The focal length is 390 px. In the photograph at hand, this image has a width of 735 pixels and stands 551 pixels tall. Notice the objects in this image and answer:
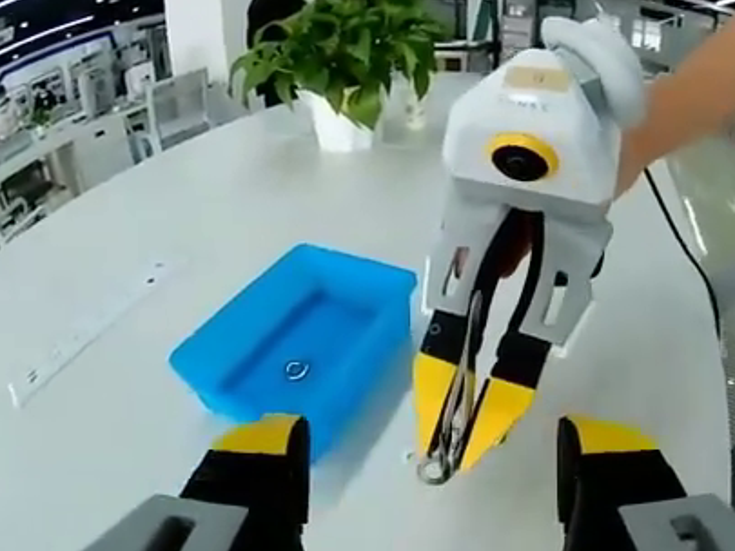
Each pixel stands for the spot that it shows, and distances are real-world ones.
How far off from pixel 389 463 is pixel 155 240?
17.97 inches

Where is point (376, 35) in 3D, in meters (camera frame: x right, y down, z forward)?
(0.001, -0.372, 0.515)

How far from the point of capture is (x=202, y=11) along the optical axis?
2.38 m

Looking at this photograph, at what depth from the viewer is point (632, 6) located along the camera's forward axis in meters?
3.45

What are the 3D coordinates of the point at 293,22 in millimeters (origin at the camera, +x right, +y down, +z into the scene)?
(-156, -458, 587)

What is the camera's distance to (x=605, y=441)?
82 millimetres

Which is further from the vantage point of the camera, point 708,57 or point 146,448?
point 146,448

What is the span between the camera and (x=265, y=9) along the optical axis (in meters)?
1.23

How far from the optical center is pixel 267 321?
32.1 cm

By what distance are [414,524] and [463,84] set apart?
145.7 centimetres

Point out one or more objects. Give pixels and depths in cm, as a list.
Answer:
- potted plant (342, 38): 50.5 cm

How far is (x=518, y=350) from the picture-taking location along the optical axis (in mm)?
152

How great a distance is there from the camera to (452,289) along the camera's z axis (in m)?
0.17

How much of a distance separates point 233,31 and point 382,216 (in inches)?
114.03

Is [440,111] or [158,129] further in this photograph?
[158,129]

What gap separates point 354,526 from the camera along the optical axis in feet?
0.62

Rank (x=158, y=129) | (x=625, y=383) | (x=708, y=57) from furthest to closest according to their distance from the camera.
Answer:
(x=158, y=129) > (x=625, y=383) > (x=708, y=57)

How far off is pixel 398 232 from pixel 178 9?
139.95 inches
